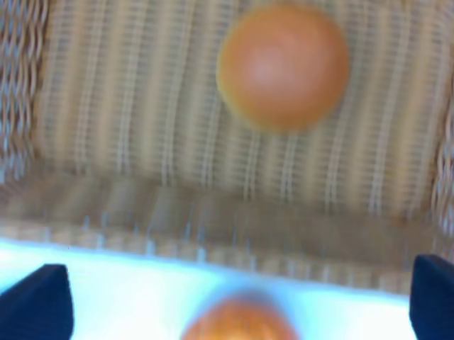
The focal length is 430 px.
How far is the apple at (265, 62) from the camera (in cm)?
22.5
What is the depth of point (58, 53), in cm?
25.3
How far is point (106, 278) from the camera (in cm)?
27.5
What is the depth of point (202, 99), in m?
0.255
